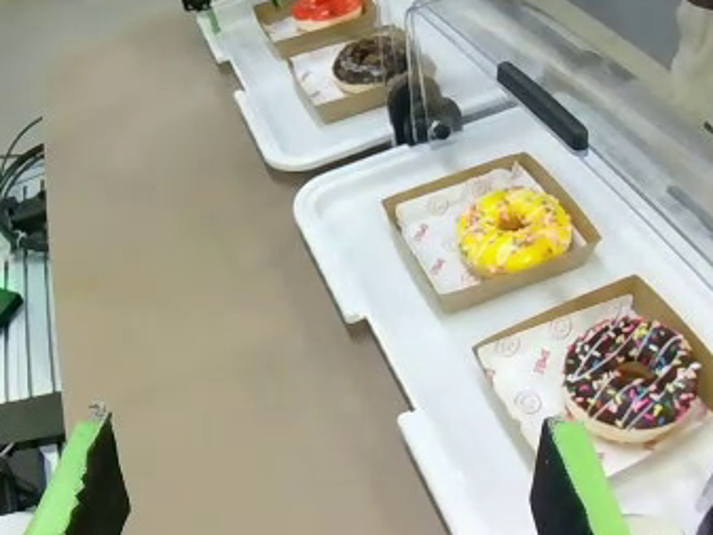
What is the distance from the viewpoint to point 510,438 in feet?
1.644

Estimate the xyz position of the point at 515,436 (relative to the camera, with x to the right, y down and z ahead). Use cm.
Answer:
(10.7, 11.4, 50.0)

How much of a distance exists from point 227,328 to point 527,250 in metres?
0.251

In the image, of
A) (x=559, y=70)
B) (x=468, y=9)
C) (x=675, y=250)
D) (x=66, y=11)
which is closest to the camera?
(x=675, y=250)

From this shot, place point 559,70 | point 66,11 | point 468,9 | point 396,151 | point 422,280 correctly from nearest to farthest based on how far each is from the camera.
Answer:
point 559,70 < point 468,9 < point 422,280 < point 396,151 < point 66,11

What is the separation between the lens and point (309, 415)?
0.554 meters

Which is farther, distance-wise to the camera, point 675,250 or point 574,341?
point 574,341

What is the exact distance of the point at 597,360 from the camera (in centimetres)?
49.6

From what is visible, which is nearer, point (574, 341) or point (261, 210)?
point (574, 341)

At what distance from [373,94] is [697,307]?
1.358 feet

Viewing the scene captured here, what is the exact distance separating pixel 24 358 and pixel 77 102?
35.3cm

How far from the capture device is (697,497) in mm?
429

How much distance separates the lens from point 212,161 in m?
0.804

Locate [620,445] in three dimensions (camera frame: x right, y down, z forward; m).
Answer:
(0.171, 0.115, 0.467)

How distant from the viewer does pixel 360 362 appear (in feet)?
1.909

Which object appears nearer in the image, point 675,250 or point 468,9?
point 675,250

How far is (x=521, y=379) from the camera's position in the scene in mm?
514

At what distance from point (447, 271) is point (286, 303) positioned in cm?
13.6

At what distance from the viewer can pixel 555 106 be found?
1.413ft

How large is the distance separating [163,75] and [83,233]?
30.7 cm

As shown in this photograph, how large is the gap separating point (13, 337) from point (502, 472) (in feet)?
2.118

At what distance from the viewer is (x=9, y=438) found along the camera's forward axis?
0.742 m

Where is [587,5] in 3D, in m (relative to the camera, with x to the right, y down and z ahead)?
(0.894, -0.984, 2.719)
